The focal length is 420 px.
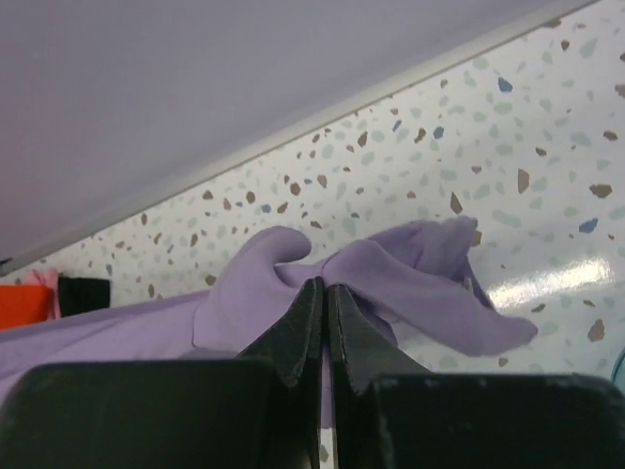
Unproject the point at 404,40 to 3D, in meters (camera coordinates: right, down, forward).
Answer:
(0.110, -0.232, 0.498)

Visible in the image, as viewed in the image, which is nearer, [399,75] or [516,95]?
[516,95]

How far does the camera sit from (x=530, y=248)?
16.93 inches

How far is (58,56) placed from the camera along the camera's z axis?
0.418 metres

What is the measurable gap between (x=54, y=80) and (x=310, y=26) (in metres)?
0.275

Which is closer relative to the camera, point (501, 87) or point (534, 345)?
point (534, 345)

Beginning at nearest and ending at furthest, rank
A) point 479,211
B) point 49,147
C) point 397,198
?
point 479,211 → point 397,198 → point 49,147

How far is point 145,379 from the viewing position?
33 mm

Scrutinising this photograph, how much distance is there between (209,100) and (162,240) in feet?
0.796

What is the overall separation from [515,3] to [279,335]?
0.538 m

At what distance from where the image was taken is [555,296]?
1.348 ft

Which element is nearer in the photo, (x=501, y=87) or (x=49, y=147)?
(x=501, y=87)

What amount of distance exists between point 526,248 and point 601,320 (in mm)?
96

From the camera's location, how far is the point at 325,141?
56.3 centimetres

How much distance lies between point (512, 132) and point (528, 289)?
0.576 feet

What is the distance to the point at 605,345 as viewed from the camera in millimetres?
385

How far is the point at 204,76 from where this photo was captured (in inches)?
19.18

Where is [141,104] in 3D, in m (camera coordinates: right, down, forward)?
(-0.202, -0.154, 0.507)

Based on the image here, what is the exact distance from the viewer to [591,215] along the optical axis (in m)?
0.411

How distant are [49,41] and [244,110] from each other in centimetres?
22.5

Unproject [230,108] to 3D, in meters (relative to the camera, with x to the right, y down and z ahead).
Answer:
(-0.106, -0.163, 0.550)

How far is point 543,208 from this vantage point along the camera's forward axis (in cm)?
43.2

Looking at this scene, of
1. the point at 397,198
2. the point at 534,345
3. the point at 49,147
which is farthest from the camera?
the point at 49,147
